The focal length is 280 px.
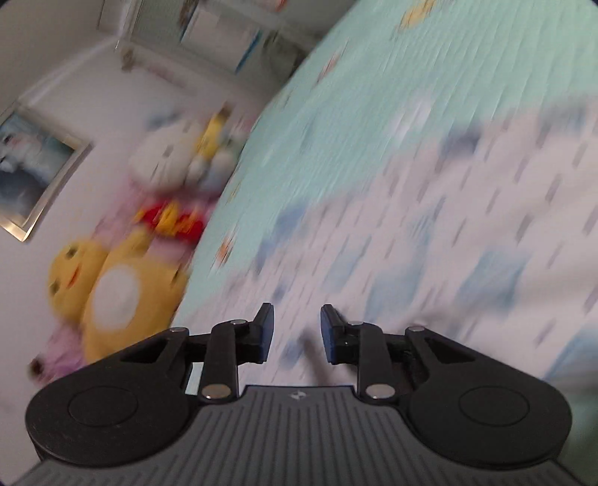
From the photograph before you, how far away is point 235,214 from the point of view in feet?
2.108

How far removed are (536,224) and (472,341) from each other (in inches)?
2.00

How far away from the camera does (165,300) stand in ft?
2.829

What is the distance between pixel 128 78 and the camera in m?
1.527

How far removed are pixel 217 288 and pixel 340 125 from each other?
339 mm

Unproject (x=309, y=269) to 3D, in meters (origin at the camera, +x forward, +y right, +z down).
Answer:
(0.220, 0.007, 0.020)

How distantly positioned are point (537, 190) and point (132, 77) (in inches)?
92.73

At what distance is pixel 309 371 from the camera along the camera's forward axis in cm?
15.9

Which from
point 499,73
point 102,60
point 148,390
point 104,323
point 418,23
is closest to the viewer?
point 148,390

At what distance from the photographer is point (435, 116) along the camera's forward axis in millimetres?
160

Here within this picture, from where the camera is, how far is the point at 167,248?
116.9cm

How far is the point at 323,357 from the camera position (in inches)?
6.11

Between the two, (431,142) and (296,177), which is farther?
(296,177)

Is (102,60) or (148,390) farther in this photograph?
(102,60)

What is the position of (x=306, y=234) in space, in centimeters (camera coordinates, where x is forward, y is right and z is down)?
(25.4, 0.6, -0.8)

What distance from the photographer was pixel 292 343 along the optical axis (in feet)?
0.633

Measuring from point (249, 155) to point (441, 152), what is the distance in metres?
0.879
